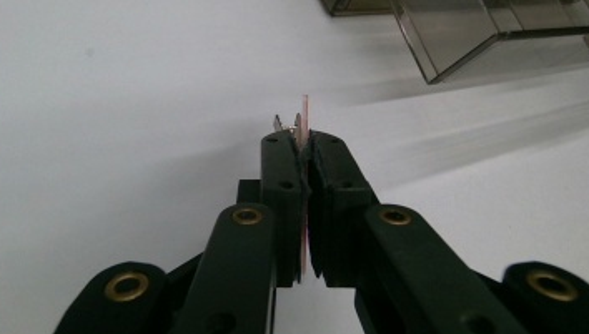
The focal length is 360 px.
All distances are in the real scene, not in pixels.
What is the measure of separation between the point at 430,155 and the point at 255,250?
13.0cm

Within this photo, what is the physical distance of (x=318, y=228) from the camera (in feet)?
0.286

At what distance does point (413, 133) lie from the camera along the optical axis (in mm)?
174

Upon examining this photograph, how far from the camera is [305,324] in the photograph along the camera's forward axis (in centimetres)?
12.0

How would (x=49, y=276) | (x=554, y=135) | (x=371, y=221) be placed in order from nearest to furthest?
1. (x=371, y=221)
2. (x=49, y=276)
3. (x=554, y=135)

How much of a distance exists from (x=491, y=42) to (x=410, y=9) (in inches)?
1.51

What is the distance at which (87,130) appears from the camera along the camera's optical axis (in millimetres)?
119

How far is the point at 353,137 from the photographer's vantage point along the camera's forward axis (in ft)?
0.526

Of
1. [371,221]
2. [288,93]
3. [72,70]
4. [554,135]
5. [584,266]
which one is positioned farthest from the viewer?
[554,135]

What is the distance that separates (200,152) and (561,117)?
0.218m

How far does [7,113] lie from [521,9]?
0.992ft

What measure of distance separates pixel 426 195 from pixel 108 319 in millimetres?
139

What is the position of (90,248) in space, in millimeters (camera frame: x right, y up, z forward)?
(-62, -25, 106)

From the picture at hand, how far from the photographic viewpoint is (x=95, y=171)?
0.115 meters

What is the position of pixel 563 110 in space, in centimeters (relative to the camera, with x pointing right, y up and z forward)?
(16.4, 3.5, 22.8)

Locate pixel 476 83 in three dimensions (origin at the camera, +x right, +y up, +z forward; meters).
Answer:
(0.102, 0.047, 0.208)

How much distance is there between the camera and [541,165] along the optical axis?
0.652 feet

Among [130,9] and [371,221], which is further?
[130,9]

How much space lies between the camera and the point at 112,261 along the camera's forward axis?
0.350 feet

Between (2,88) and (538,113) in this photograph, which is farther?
(538,113)

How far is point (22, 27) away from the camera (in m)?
0.125

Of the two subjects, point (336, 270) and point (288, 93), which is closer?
point (336, 270)

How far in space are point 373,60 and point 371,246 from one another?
0.135 metres
